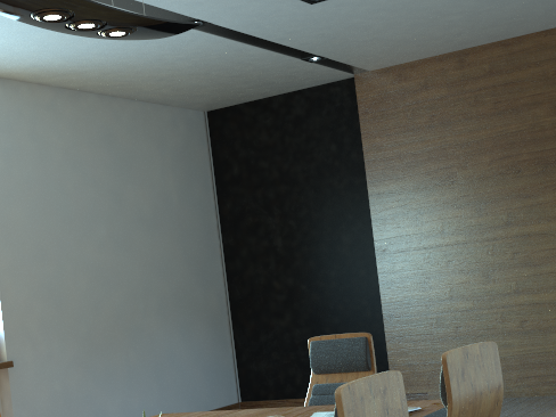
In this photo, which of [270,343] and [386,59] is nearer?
[386,59]

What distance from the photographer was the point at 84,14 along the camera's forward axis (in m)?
3.93

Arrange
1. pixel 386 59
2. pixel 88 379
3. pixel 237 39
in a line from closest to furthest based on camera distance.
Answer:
pixel 237 39 < pixel 88 379 < pixel 386 59

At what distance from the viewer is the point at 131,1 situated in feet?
25.7

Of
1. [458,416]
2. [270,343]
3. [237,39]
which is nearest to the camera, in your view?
[458,416]

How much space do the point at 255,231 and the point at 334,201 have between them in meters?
1.13

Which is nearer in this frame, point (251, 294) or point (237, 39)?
point (237, 39)

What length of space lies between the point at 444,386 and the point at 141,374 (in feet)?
25.6

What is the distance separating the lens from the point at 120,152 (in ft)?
36.4

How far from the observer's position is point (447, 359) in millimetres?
3363

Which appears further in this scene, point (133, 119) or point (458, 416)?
point (133, 119)

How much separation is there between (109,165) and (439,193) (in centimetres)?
355

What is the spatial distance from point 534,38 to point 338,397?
8483 millimetres

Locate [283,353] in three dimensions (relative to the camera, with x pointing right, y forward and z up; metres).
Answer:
(0.06, 12.01, -1.74)

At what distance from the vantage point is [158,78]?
413 inches

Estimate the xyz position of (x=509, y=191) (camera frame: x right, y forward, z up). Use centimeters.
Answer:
(242, 1053, 17)

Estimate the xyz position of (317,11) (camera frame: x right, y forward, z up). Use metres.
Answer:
(0.34, 8.72, 1.66)

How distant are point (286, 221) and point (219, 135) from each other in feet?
4.68

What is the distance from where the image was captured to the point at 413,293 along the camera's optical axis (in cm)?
1106

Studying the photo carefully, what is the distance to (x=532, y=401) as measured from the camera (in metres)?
9.98

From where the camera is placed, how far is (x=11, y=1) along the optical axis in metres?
3.74

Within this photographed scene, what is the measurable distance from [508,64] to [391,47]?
127 centimetres

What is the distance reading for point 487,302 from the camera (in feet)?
34.9
